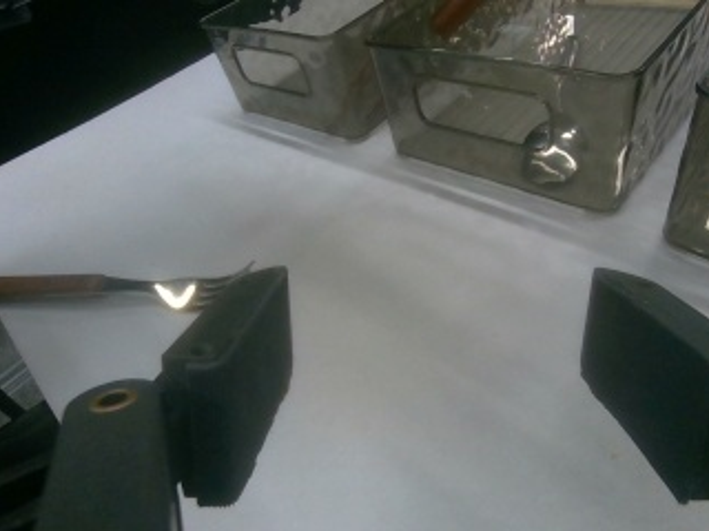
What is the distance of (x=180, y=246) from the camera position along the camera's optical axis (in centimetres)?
31.5

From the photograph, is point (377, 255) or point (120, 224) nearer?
point (377, 255)

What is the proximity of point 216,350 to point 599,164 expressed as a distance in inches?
8.23

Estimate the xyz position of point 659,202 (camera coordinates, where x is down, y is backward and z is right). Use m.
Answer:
(-0.032, -0.232, 0.155)

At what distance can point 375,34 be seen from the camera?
10.99 inches

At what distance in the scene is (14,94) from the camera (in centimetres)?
99.4

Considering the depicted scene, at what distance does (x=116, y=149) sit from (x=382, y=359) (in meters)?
0.348

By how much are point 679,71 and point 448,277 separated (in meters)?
0.150

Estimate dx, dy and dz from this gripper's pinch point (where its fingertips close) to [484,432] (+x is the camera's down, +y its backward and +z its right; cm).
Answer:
(5.7, -6.8, 3.1)

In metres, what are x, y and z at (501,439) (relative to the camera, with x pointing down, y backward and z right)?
(0.065, -0.176, 0.055)

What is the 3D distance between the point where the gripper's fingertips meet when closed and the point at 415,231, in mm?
159

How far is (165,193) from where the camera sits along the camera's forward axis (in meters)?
0.366

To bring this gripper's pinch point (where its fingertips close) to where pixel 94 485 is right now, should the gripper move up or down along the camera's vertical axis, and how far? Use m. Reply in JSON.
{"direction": "down", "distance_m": 0.016}

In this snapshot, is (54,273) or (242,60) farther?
(242,60)

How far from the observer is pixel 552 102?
0.211 m

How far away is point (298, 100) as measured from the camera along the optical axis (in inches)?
14.15

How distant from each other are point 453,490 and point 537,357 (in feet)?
0.209

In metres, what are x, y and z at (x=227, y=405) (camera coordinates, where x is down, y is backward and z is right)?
(0.019, -0.068, -0.017)

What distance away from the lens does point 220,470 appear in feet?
0.231

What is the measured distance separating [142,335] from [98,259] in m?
0.092

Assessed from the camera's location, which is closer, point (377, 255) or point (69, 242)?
point (377, 255)

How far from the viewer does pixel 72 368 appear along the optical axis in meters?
0.264

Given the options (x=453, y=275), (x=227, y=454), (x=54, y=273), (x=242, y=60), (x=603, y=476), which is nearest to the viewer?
(x=227, y=454)

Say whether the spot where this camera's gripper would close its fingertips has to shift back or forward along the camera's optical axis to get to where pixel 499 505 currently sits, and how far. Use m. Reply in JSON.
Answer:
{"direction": "forward", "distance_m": 0.049}

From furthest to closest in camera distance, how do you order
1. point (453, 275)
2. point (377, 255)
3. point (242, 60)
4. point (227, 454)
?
point (242, 60) → point (377, 255) → point (453, 275) → point (227, 454)

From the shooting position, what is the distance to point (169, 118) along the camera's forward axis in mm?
459

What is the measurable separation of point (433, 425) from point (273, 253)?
0.474ft
